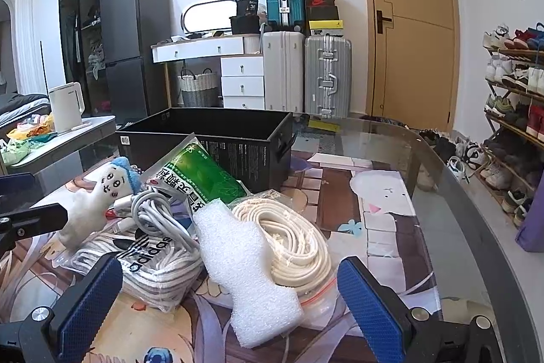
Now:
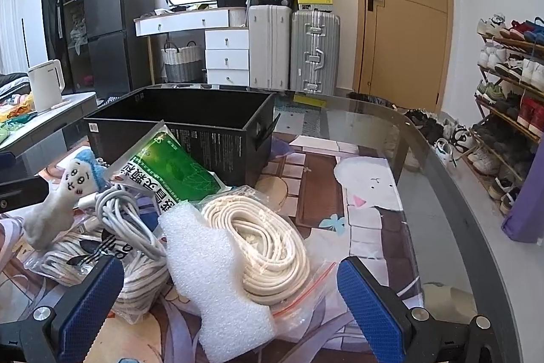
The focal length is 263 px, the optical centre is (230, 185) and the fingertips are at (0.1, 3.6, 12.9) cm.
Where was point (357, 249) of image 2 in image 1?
[373, 249]
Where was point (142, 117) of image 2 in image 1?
[173, 130]
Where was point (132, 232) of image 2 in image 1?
[171, 223]
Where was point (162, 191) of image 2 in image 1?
[195, 194]
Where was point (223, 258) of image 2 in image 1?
[252, 246]
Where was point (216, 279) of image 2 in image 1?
[246, 266]
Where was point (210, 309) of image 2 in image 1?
[241, 293]
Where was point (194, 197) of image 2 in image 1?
[223, 201]
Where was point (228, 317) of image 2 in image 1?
[258, 300]
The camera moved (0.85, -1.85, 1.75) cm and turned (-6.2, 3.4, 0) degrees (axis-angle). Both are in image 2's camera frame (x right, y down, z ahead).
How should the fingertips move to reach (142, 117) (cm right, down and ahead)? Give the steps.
Same point in image 1: (173, 130)
Lens distortion: too large to triangulate
Depth ≈ 33.1 cm
Right of the camera ≈ -11.9 cm
Down from the camera ≈ -9.3 cm
Offset = (right, down, depth) - fingertips = (-11.9, -9.3, 33.1) - (0.1, 3.6, 12.9) = (-12.0, -12.9, 20.2) cm
Between the fingers? no
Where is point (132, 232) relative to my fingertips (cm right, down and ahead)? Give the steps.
Same point in image 1: (171, 223)
Lens distortion: small
Corrected for the turn = (171, 223) rotated by (6.2, -3.4, 0) degrees = (155, 195)
Parallax in y = 195 - 232 = -37 px
Pixels from centre = 195 - 185 = 10 px
Depth = (focal length * move down - pixels from centre * move ahead) / parallax = (263 * (-1.85) - 10 * 1.75) / (-37) = (-486.55 - 17.5) / (-37) = -504.05 / (-37) = 13.6 cm
Right of the camera ≈ -5.4 cm
Down from the camera ≈ 2.6 cm
Offset = (right, down, depth) - fingertips = (-5.4, 2.6, 13.6) - (0.1, 3.6, 12.9) = (-5.5, -1.0, 0.7) cm
Between the fingers? no
